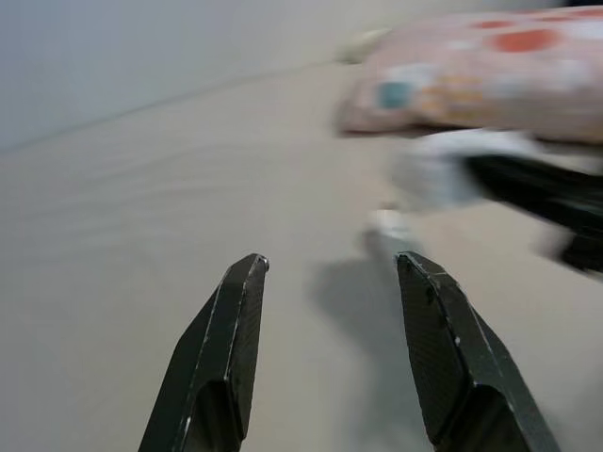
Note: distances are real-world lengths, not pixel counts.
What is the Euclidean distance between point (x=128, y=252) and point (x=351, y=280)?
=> 10.6 in.
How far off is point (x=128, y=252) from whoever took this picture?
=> 18.0 in.
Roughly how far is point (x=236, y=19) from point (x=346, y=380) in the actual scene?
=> 31.9 in.
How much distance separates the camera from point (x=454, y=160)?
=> 10.0 in.
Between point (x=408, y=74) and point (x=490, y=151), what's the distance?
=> 13.6 in.
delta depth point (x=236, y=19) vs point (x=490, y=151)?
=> 23.6 in.
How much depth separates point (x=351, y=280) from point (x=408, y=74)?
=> 6.3 in.
